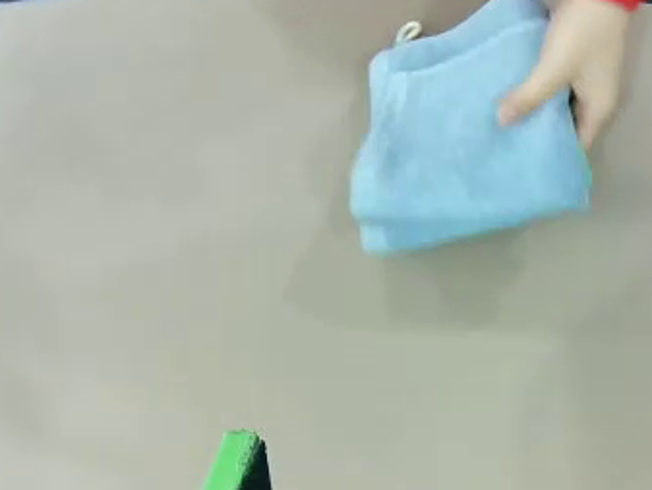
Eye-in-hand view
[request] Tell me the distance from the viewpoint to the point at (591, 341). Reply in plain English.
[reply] It's 53.9 centimeters away.
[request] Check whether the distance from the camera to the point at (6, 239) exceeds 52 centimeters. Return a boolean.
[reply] true
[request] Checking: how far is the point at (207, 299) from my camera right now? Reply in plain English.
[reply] Close to 60.9 centimeters.
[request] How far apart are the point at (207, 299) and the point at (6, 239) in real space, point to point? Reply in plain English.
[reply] That's roughly 23.6 centimeters.
